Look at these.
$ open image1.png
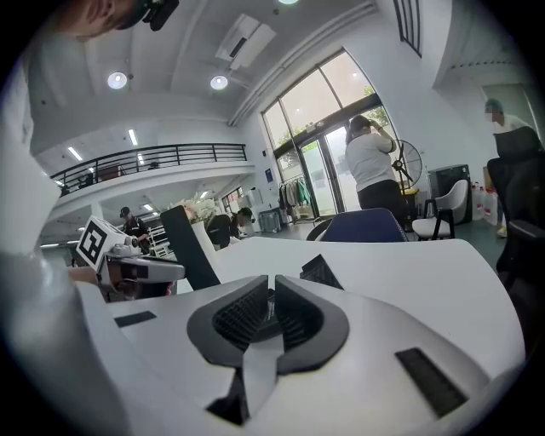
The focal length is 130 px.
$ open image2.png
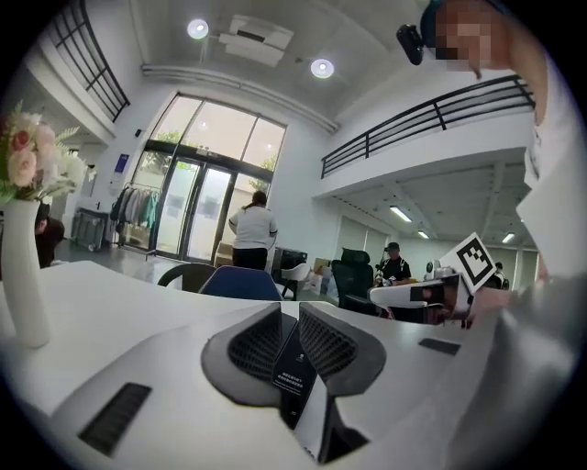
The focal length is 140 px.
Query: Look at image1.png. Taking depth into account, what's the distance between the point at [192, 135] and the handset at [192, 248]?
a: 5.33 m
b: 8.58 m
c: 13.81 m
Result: a
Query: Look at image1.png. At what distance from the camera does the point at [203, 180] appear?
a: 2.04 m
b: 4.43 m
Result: b
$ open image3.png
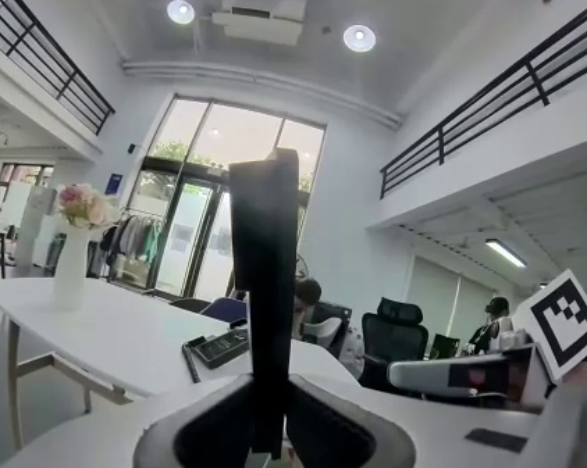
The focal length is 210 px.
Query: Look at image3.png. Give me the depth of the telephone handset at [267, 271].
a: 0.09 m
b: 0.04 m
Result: a
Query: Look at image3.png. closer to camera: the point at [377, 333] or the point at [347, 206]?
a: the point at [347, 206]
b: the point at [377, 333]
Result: b
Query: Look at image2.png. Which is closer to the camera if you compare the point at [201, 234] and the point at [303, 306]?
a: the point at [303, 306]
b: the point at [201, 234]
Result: a
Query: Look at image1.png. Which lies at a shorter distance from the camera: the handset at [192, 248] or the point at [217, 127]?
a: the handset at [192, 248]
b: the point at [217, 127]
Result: a
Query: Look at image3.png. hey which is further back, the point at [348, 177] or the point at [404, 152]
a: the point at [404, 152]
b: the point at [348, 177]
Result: b
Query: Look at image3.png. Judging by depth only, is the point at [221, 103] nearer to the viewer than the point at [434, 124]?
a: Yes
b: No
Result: b
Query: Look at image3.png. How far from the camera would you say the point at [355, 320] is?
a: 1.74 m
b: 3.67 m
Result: b
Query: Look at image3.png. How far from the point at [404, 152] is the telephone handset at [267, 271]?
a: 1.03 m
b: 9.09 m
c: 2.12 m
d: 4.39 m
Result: d
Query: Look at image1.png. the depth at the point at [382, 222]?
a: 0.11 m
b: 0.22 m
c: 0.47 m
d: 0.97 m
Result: c
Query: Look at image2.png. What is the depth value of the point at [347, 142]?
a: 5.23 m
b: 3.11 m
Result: b
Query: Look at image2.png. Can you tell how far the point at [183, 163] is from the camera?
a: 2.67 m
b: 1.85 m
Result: a
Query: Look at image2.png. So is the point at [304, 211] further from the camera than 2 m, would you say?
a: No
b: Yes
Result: b
